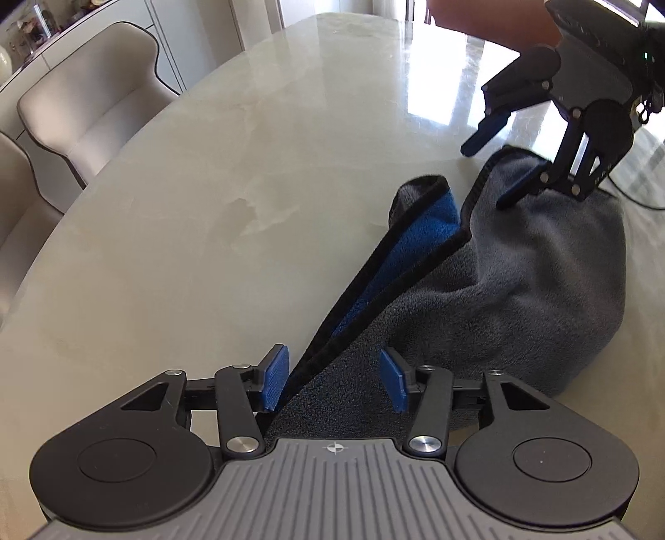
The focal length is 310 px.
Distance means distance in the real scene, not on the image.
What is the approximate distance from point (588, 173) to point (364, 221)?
19.2 cm

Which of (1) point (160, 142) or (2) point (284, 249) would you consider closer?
(2) point (284, 249)

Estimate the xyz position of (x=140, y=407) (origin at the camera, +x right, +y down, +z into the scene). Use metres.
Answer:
(-0.057, 0.038, 0.074)

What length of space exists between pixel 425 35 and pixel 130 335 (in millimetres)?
633

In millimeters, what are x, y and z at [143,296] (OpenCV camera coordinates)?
(-154, 13, 222)

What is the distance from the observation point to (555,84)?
0.564 ft

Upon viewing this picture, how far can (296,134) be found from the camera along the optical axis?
294 millimetres

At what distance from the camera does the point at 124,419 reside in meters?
0.060

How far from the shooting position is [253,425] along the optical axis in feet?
0.226

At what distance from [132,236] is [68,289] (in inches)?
3.63

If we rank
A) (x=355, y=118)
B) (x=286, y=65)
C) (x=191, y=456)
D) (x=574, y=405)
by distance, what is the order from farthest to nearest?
(x=286, y=65) > (x=355, y=118) > (x=574, y=405) > (x=191, y=456)

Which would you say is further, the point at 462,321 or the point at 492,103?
the point at 492,103

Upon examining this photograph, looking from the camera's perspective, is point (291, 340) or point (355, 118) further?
point (355, 118)

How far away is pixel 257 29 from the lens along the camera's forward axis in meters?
0.887

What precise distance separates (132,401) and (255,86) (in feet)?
1.316

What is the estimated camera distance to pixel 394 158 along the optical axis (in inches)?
10.73

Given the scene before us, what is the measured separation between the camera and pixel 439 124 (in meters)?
0.295

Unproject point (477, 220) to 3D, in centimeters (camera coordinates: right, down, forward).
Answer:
(11.2, -4.7, 22.5)

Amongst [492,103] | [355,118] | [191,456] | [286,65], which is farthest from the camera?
[286,65]

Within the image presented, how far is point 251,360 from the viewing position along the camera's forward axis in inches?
7.74

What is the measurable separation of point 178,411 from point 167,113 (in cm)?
42.0

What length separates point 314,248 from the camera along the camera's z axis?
0.766 feet

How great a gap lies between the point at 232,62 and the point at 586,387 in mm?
592
